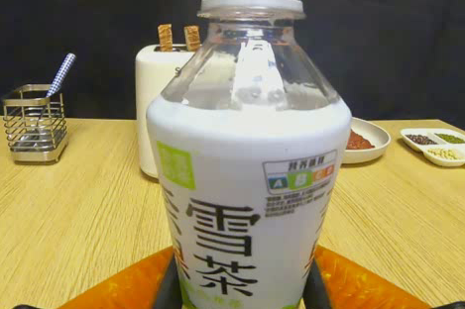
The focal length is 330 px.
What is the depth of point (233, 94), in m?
0.079
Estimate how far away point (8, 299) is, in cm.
14.1
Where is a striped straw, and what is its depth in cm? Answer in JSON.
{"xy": [53, 89], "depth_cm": 40.5}
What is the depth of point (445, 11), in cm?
73.6
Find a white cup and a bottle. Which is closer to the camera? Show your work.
White cup: at (159, 64), depth ≈ 31.4 cm
Bottle: at (251, 114), depth ≈ 7.6 cm
Compare the depths: 7.6 < 31.4
Closer: bottle
